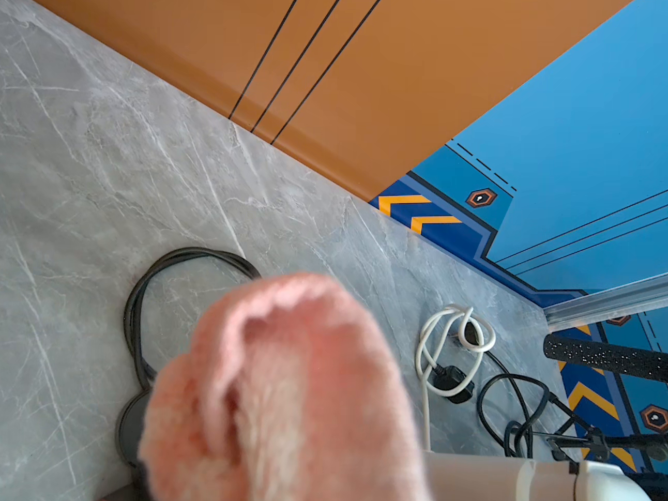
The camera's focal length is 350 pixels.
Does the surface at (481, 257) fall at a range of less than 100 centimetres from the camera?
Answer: yes
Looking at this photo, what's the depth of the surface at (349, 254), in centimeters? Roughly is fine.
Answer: Around 53 centimetres.
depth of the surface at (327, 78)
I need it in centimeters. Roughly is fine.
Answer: It's 45 centimetres away.
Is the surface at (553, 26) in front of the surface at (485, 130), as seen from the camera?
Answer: yes
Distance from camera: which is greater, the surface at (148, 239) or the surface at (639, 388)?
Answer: My answer is the surface at (639, 388).
